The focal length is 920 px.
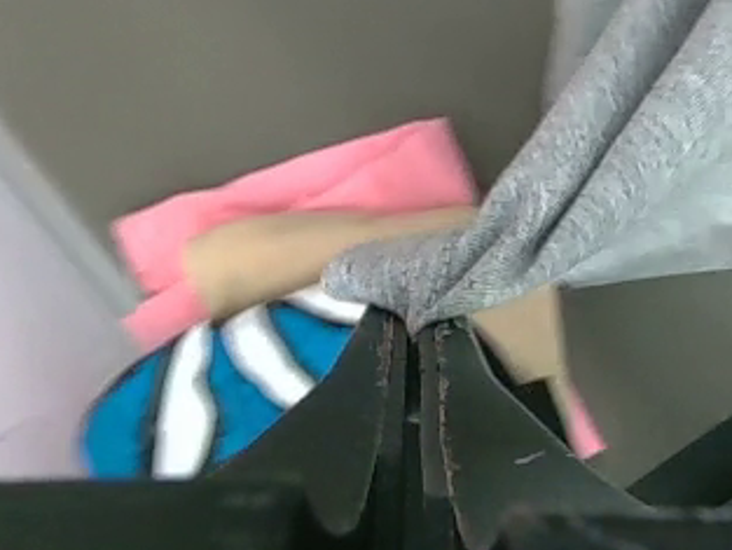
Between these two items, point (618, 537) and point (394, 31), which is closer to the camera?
point (618, 537)

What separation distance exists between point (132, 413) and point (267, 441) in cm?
36.4

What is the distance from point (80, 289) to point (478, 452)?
1.660 ft

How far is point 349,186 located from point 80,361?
0.222 metres

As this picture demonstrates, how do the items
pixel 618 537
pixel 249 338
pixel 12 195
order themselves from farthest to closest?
pixel 12 195 > pixel 249 338 > pixel 618 537

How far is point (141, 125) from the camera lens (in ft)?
1.625

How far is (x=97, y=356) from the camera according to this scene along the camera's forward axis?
1.852 feet

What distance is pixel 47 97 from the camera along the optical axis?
0.515 metres

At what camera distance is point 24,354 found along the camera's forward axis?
534 mm

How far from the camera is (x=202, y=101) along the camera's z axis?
0.478 meters

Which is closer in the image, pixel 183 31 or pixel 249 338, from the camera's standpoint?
pixel 249 338

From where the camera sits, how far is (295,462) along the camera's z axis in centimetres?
8.5

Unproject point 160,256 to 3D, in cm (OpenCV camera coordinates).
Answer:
(-10.9, -1.1, 49.2)

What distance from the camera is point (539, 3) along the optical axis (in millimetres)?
400

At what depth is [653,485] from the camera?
1.439 feet

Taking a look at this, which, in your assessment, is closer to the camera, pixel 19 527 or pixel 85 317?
pixel 19 527

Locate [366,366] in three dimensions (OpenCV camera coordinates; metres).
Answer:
(0.000, 0.011, 0.113)

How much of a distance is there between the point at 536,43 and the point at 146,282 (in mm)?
243

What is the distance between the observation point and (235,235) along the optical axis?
0.430 m

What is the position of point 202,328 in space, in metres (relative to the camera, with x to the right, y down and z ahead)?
(-0.075, 0.024, 0.430)

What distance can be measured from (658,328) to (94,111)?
0.318 m

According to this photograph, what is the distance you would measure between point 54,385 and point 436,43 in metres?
0.294

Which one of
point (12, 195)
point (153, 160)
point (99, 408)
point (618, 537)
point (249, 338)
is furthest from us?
point (12, 195)
